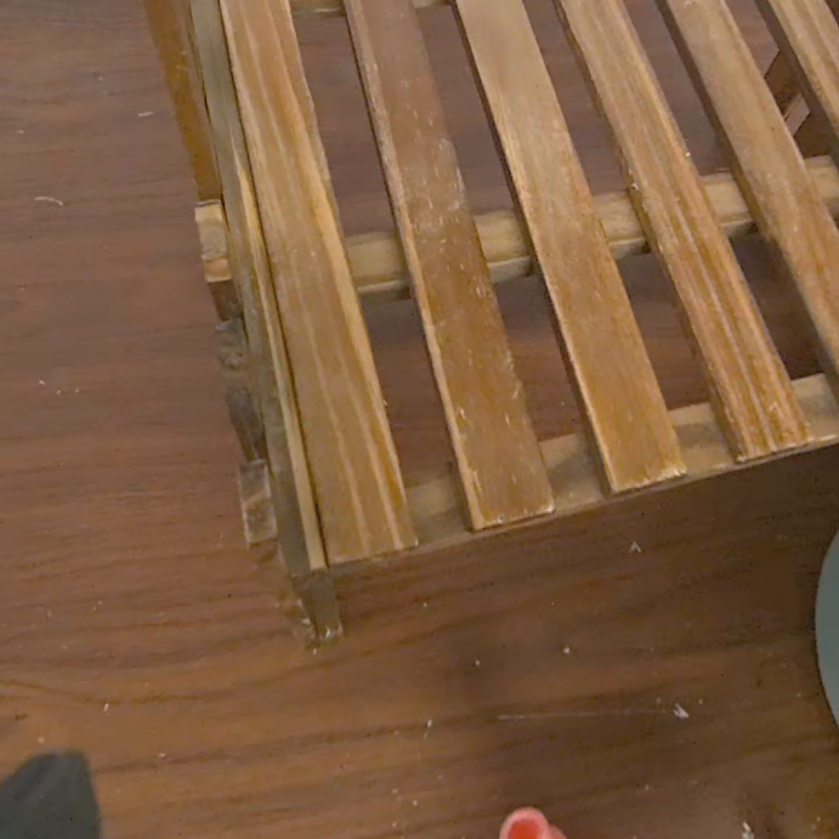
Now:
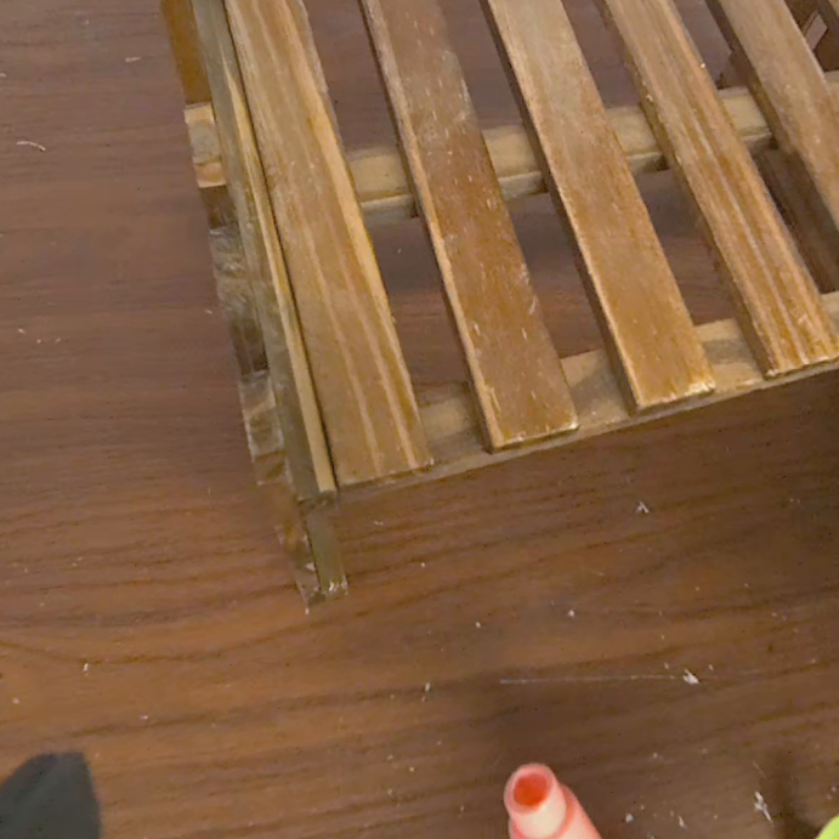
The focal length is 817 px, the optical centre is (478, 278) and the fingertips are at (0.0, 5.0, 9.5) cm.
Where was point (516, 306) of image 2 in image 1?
[500, 391]
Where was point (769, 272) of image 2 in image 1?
[742, 359]
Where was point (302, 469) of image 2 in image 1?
[296, 549]
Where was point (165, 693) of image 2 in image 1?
[181, 731]
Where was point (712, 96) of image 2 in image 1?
[695, 184]
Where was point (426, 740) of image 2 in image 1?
[428, 774]
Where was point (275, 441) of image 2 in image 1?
[268, 528]
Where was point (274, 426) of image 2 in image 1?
[268, 513]
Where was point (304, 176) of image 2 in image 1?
[305, 264]
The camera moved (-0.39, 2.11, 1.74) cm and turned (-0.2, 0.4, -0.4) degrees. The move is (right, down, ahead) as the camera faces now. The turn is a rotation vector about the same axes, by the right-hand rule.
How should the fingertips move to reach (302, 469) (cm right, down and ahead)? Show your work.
Same point in image 1: (296, 549)
Lens distortion: small, but non-square pixels can throw off triangulation
Depth ~ 20.1 cm
Right of the camera ~ -4.3 cm
Down from the camera ~ 4.4 cm
From the fingertips = (right, down, depth) - fingertips = (-4.3, 4.4, 20.1) - (0.0, 5.0, 9.5) = (-4.3, -0.6, 10.6) cm
Is that point where the fingertips would close? no
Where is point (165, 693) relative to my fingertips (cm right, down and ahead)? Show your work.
Same point in image 1: (181, 731)
Lens distortion: small, but non-square pixels can throw off triangulation
Depth ~ 31.0 cm
Right of the camera ~ -11.9 cm
Down from the camera ~ 14.7 cm
From the fingertips = (right, down, depth) - fingertips = (-11.9, 14.7, 31.0) - (0.0, 5.0, 9.5) = (-11.9, 9.7, 21.5) cm
Is that point where the fingertips would close? no
